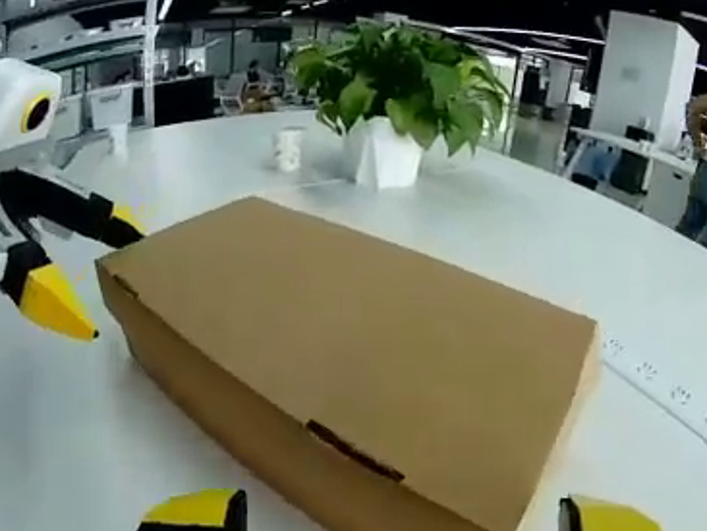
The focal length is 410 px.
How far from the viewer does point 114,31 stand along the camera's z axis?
5.202 ft

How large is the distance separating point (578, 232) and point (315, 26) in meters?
7.613

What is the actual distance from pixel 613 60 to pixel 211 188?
18.754ft

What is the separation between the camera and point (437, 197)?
685mm

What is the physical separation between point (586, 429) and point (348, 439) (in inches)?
8.28

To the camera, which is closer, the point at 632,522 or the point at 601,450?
the point at 632,522

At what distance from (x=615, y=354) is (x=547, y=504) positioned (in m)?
0.194

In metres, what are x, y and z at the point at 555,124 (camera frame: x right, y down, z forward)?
(2.926, -2.183, 5.305)

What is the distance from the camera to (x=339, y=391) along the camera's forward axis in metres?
0.156

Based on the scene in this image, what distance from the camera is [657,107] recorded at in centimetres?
388.6

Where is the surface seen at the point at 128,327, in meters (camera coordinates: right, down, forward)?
(-0.160, 0.039, 0.256)

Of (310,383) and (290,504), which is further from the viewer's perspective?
(290,504)

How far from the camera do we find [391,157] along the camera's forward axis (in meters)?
0.688

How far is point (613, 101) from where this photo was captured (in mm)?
4345

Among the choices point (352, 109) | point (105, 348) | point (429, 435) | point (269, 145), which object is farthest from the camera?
point (269, 145)

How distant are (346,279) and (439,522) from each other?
14.7cm

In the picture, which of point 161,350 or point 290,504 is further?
point 161,350

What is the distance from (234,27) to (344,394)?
295.35 inches

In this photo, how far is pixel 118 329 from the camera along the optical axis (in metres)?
0.329

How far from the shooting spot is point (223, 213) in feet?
1.060

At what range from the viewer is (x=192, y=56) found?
19.374 feet

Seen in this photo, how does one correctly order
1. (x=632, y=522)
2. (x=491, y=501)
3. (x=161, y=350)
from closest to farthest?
(x=632, y=522), (x=491, y=501), (x=161, y=350)

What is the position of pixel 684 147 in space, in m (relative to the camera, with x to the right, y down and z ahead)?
(3.980, -1.601, 3.657)
